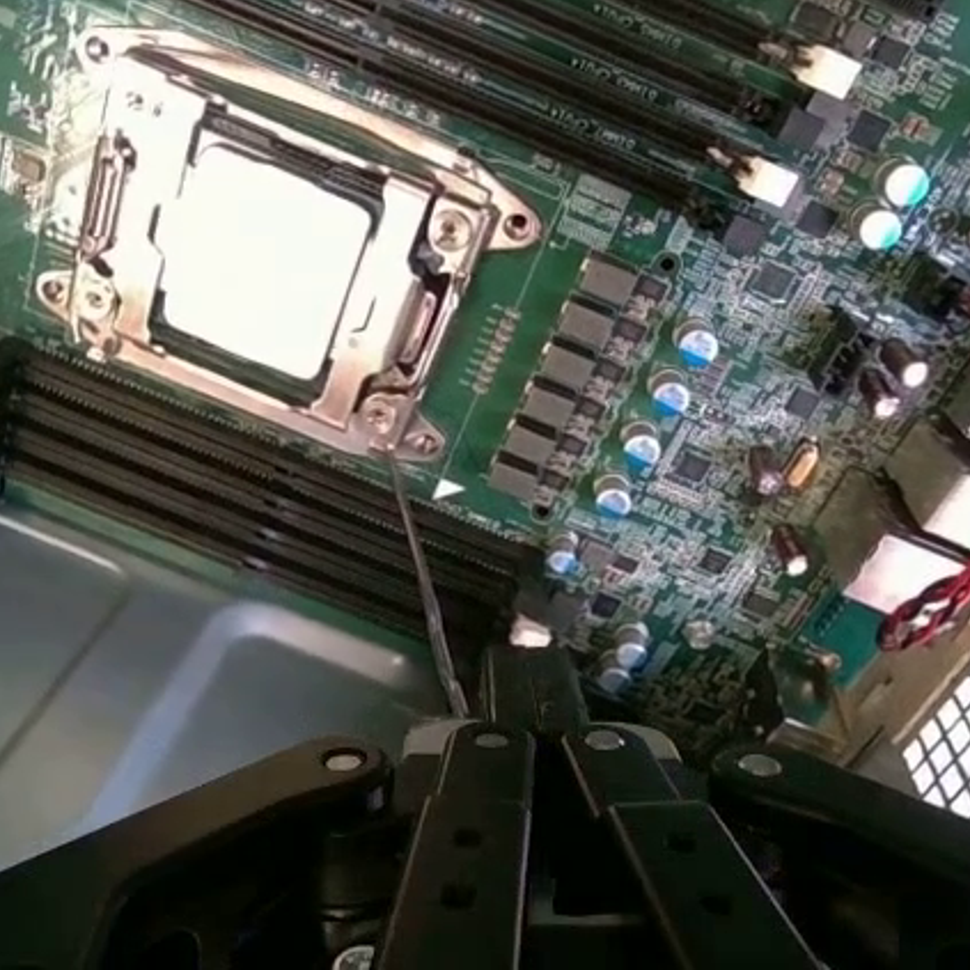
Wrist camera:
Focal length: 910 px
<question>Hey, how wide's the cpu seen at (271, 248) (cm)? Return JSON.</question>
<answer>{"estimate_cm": 4.4}</answer>
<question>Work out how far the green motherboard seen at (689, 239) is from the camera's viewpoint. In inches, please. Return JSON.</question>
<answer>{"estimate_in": 7.4}</answer>
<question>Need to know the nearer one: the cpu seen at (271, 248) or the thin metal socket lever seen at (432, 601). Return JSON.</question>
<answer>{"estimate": "cpu"}</answer>
